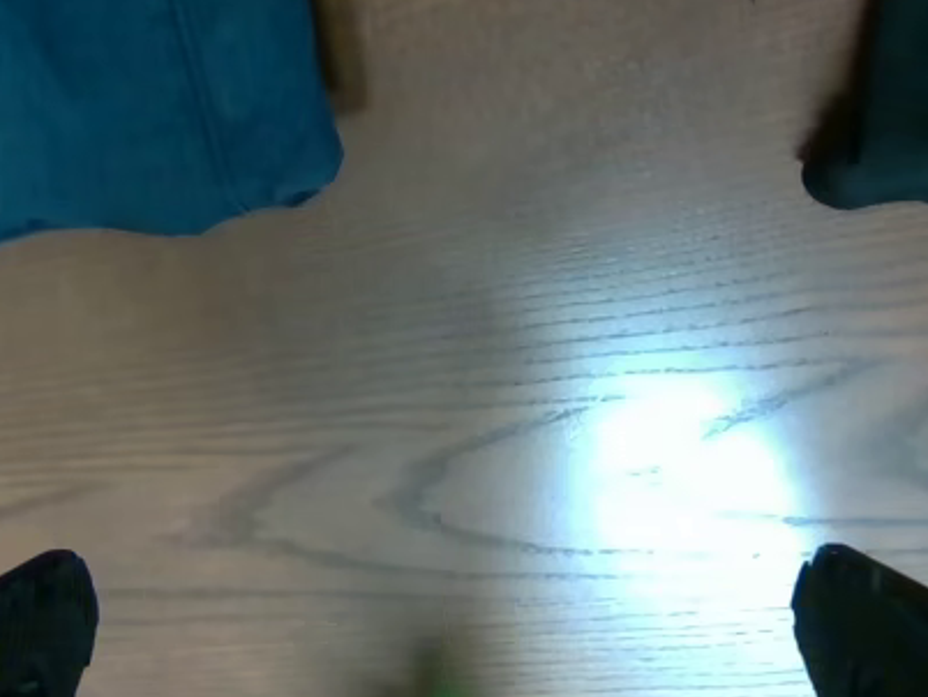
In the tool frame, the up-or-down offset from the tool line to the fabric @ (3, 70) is 43 millimetres up.
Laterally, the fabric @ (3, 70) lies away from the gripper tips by 128 millimetres to the left.
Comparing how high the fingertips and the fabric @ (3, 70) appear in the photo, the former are lower.
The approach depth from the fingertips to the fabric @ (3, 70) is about 155 millimetres.
